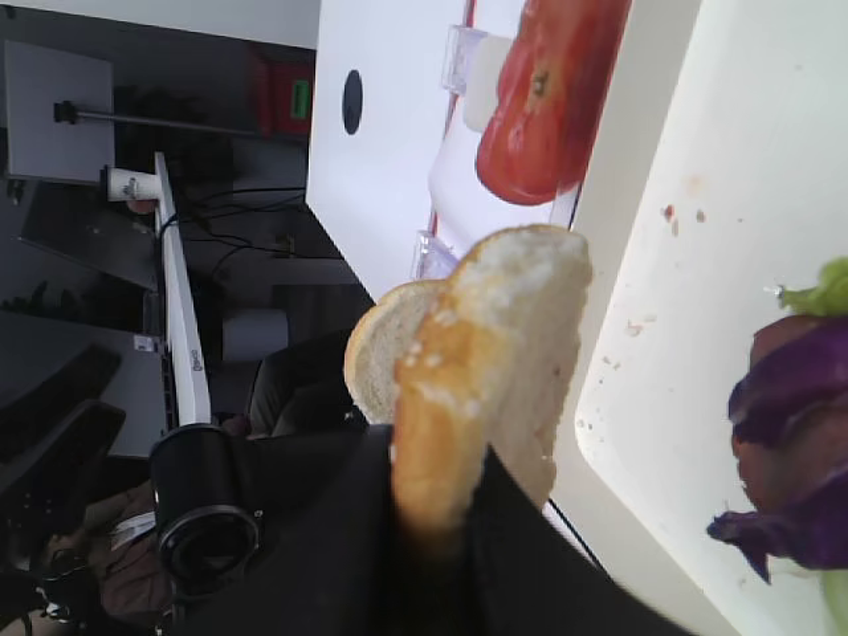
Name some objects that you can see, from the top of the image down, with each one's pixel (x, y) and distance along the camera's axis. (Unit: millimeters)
1. red box: [281, 92], 1569 mm
2. red tomato: [537, 142], 251 mm
3. white paper cup: [121, 184], 1420 mm
4. purple cabbage: [807, 372], 156 mm
5. purple cabbage: [812, 530], 149 mm

